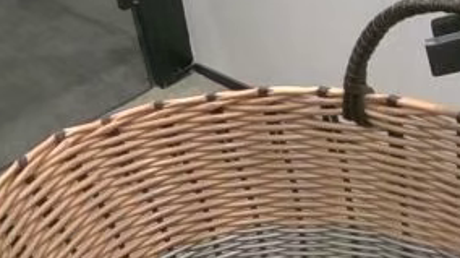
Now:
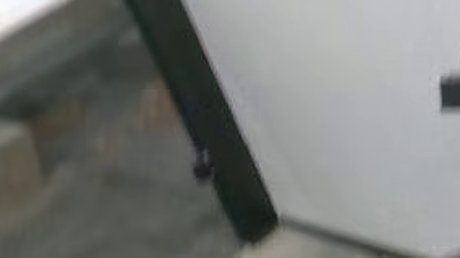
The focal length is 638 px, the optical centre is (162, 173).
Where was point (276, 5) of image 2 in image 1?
out of view
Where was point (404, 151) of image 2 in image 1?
[335, 11]
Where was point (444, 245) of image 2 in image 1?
hidden
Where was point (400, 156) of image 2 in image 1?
[330, 16]
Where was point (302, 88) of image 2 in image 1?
out of view
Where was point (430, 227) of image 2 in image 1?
hidden
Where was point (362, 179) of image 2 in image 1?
[286, 35]
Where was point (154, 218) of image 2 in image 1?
[67, 40]
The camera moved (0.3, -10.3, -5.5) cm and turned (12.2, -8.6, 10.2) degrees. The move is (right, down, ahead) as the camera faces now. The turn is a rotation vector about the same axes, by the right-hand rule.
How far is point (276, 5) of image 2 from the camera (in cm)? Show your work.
Same point in image 1: out of view, so can't triangulate
Estimated depth ≈ 163.6 cm
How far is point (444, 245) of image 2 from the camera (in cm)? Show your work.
Same point in image 1: hidden, so can't triangulate
Estimated depth ≈ 163.0 cm
